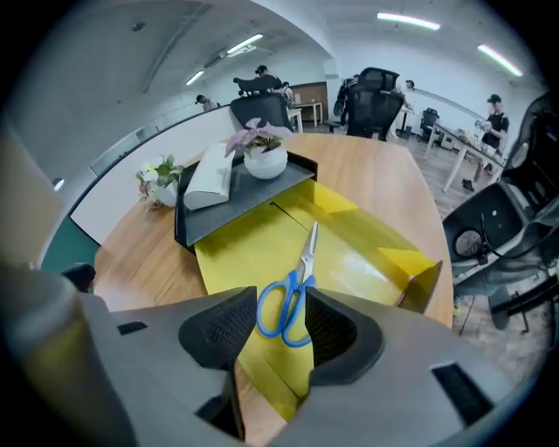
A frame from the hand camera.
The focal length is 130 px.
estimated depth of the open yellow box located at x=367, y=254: 15.0 cm
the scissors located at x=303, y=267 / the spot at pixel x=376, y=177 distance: 26.3 cm
